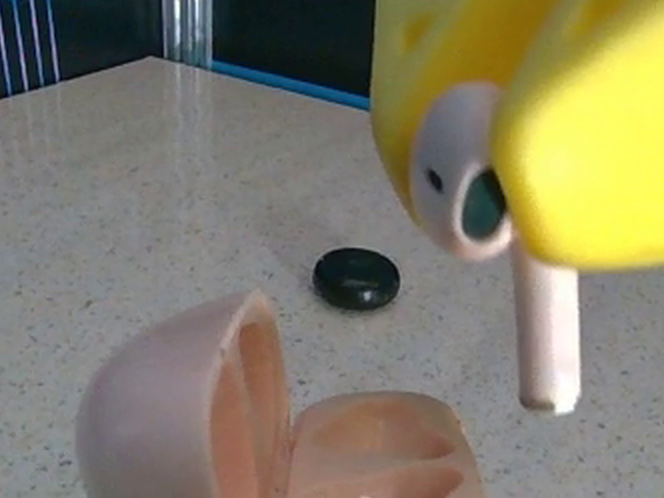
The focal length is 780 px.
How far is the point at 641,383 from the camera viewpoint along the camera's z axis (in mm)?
391

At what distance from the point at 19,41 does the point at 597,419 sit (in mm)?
580

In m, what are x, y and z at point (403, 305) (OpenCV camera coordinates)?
(0.041, 0.032, 0.444)

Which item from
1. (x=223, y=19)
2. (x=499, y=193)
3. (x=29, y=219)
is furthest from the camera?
(x=223, y=19)

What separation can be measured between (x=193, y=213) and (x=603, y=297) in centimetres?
26.9

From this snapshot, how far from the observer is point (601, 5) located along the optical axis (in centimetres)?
6.0

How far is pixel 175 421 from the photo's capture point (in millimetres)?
61

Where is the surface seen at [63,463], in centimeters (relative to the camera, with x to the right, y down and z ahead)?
(-10.9, 8.7, 31.7)

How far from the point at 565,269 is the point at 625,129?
0.013m

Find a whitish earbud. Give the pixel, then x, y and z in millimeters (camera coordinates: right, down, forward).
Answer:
(539, 333), at (20, 8, 73)

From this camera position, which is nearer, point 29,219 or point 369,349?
point 369,349

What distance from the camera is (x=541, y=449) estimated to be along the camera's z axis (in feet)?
1.122

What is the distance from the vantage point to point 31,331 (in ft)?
1.297

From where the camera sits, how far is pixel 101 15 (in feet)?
2.530

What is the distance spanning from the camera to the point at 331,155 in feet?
2.085

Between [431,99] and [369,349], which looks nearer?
[431,99]

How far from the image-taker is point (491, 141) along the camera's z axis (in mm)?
62

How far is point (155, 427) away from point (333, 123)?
2.147ft
